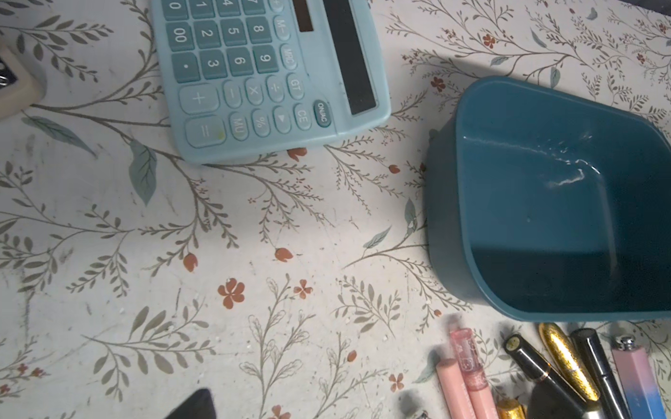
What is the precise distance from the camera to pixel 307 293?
0.740 ft

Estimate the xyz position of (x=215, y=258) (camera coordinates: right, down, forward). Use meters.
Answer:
(-0.076, 0.030, 0.217)

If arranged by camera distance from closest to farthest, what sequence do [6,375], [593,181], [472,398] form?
[6,375] → [472,398] → [593,181]

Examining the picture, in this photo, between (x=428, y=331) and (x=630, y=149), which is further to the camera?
(x=630, y=149)

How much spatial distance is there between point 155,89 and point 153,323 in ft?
0.469

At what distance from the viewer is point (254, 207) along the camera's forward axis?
230 mm

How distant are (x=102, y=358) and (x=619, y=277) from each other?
0.420 meters

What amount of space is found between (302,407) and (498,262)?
188 mm

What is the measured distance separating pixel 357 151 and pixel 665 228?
11.34 inches

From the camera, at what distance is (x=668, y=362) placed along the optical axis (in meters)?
0.293

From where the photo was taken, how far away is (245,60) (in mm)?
230

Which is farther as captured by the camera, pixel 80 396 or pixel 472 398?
pixel 472 398

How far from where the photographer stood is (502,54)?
1.078 feet

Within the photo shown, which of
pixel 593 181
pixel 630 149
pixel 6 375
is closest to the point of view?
pixel 6 375

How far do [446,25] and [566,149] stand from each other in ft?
0.548

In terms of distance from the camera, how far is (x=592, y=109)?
25.1 centimetres

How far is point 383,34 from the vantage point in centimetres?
29.4

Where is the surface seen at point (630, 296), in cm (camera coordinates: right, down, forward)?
(27.4, 7.5, 26.8)

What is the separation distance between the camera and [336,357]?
0.721 feet

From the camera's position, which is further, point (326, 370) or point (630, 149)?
point (630, 149)

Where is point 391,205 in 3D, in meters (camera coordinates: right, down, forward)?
(0.046, -0.003, 0.257)

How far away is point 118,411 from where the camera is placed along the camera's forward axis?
0.187 metres

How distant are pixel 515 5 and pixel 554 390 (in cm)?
37.1
